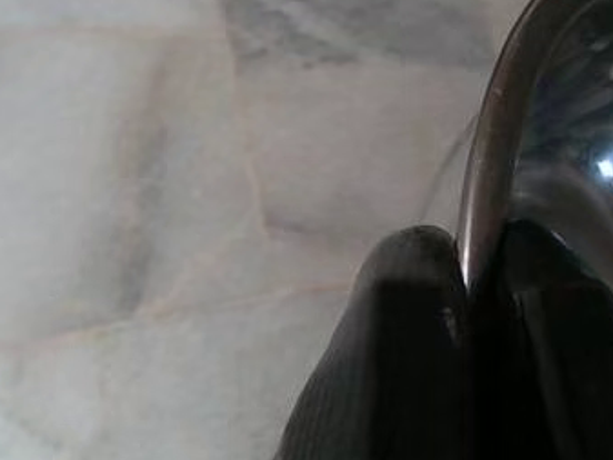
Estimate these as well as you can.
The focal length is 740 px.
depth of point (308, 410)
Tell me briefly. Answer: The camera is 0.068 m from point (308, 410).
Which is closer to the camera if you compare point (533, 50) and point (450, 46)? Tell me briefly. Answer: Point (533, 50), I think.
Estimate the camera's range to point (119, 82). Tell me briefly. Answer: Close to 0.688 m.
Tell me the distance between point (450, 46) and point (204, 70). Tell me briefly. Answer: Roughly 0.240 m in a straight line.
